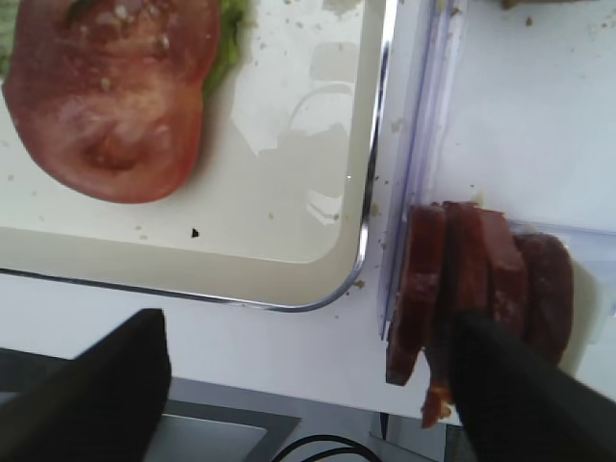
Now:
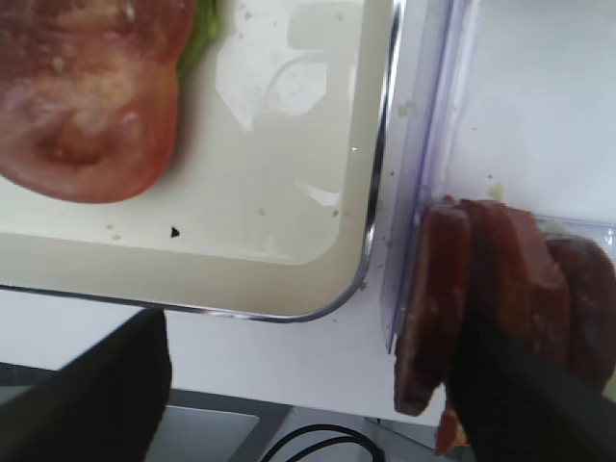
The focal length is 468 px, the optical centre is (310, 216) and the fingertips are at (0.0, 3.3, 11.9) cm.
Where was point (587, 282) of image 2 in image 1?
[545, 267]
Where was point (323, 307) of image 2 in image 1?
[325, 298]
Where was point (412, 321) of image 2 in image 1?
[398, 297]
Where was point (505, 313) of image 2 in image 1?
[472, 289]
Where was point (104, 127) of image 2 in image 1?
[140, 137]
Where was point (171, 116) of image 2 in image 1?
[196, 129]
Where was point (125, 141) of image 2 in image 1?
[157, 150]
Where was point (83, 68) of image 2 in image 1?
[125, 87]
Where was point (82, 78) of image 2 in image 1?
[124, 95]
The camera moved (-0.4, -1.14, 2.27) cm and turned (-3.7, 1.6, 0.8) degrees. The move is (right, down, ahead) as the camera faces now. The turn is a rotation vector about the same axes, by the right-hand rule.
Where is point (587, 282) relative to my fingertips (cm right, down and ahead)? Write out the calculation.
Same point in image 1: (545, 267)
Lens distortion: small
Without the rotation = (545, 267) rotated by (3.7, -1.6, -0.8) degrees = (528, 233)
Parallax in x = 528 - 587 = -59 px
Pixels from centre = 528 - 310 = 218 px
Depth = (focal length * move right - pixels from centre * move ahead) / parallax = (468 * (-0.4) - 218 * 2.27) / (-59) = (-187.2 - 494.86) / (-59) = -682.06 / (-59) = 11.6 cm
Right of the camera = (x - centre x) * depth / focal length = (587 - 310) * 11.6 / 468 = 6.9 cm
Down from the camera = (y - centre y) * depth / focal length = (282 - 216) * 11.6 / 468 = 1.6 cm
From the fingertips = (right, down, depth) - fingertips = (6.9, 1.6, 11.6) - (0.0, 3.3, 11.9) = (6.9, -1.7, -0.3) cm
Between the fingers? no
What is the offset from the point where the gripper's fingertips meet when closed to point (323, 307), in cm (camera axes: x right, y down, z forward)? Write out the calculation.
Same point in image 1: (325, 298)
Lens distortion: small
Without the rotation = (325, 298) rotated by (3.7, -1.6, -0.8) degrees = (313, 267)
Parallax in y = 267 - 307 = -40 px
Pixels from centre = 267 - 216 = 51 px
Depth = (focal length * move down - pixels from centre * move ahead) / parallax = (468 * (-1.14) - 51 * 2.27) / (-40) = (-533.52 - 115.77) / (-40) = -649.29 / (-40) = 16.2 cm
Right of the camera = (x - centre x) * depth / focal length = (323 - 310) * 16.2 / 468 = 0.5 cm
Down from the camera = (y - centre y) * depth / focal length = (307 - 216) * 16.2 / 468 = 3.1 cm
From the fingertips = (right, down, depth) - fingertips = (0.5, 3.1, 16.2) - (0.0, 3.3, 11.9) = (0.5, -0.2, 4.3) cm
Between the fingers? no
